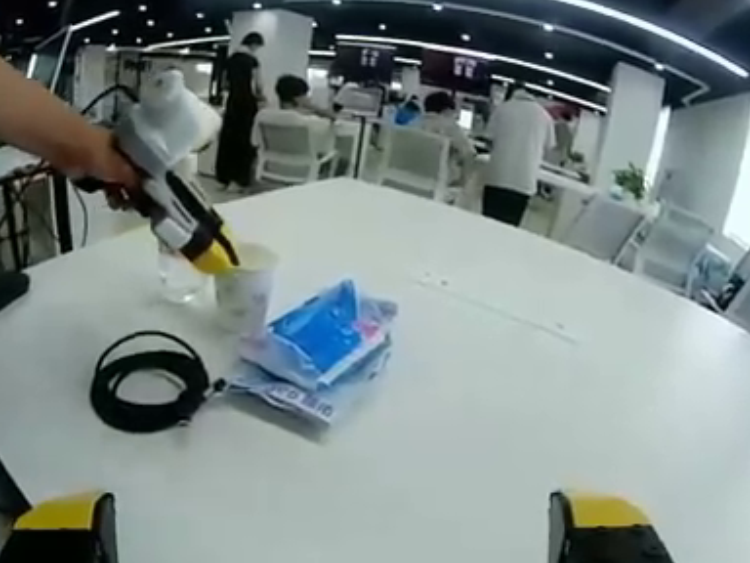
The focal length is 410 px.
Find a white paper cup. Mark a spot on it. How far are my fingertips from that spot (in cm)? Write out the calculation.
Where the fingertips would meet: pixel (364, 489), depth ≈ 12.8 cm
White paper cup: pixel (241, 290), depth ≈ 41.9 cm
Forward = object depth - fingertip depth = 41.9 - 12.8 = 29.1 cm
Right of the fingertips ≈ -10.2 cm
Down from the fingertips ≈ -8.7 cm
Straight-line distance = √(forward² + right² + down²) = √(29.1² + (-10.2)² + (-8.7)²) = 32.0 cm
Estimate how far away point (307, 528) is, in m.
0.253
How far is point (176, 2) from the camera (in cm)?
434.0
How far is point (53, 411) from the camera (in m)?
0.297
